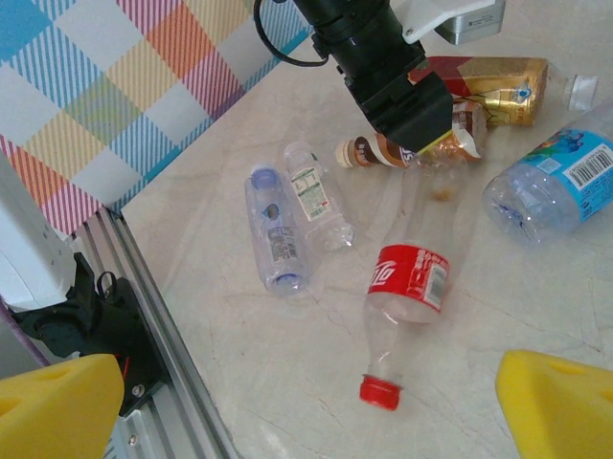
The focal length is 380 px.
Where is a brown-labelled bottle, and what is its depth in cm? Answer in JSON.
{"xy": [383, 151], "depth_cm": 41.4}
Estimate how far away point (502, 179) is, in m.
0.31
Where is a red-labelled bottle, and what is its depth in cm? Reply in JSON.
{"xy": [407, 282], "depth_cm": 30.1}
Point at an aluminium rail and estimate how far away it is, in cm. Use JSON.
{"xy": [174, 346], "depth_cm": 45.4}
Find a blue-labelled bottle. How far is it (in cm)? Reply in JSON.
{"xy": [556, 182], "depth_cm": 28.3}
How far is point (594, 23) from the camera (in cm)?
42.7
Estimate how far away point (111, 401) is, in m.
0.09
